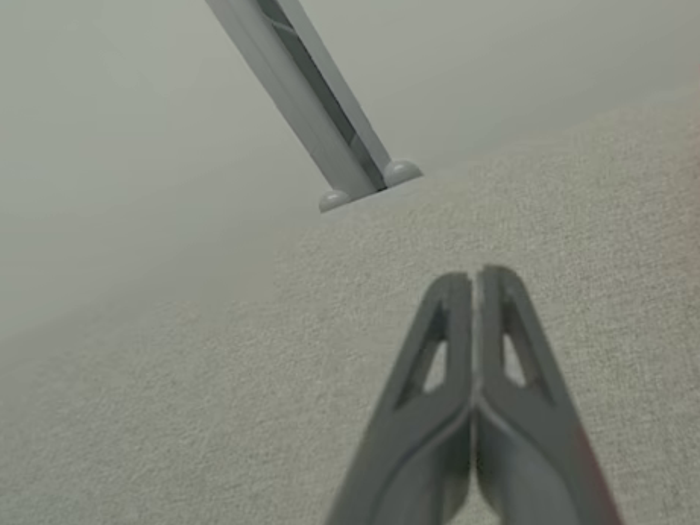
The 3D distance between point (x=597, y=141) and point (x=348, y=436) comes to 0.192m.
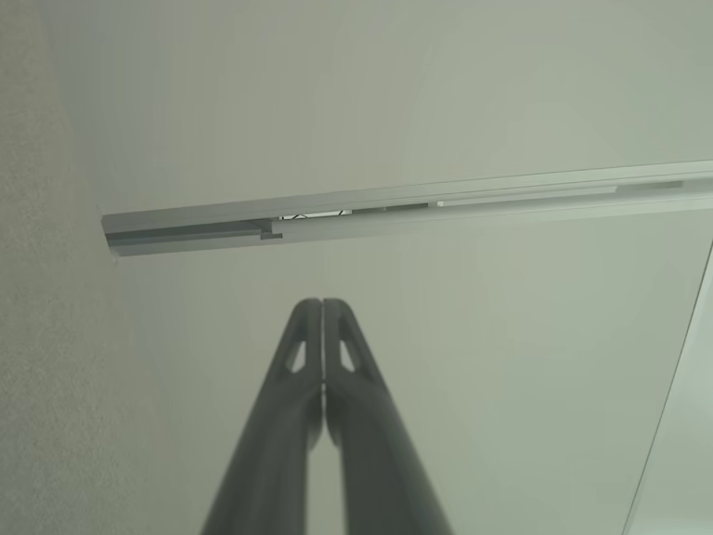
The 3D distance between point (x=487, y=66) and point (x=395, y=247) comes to 0.285m.
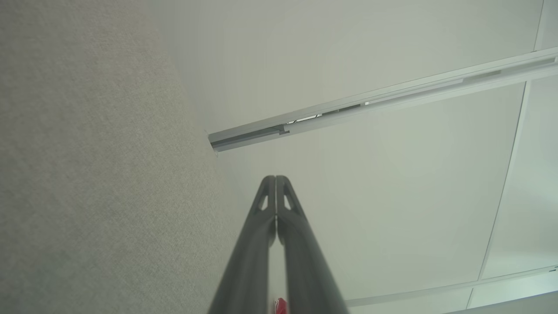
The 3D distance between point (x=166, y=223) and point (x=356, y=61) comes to 0.577m.
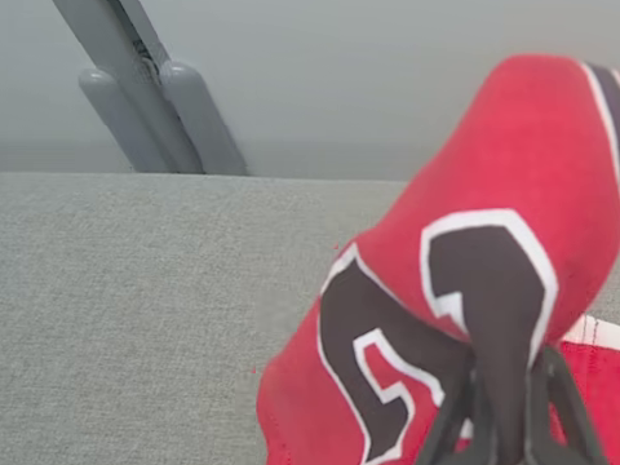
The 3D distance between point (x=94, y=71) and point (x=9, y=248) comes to 0.345m.
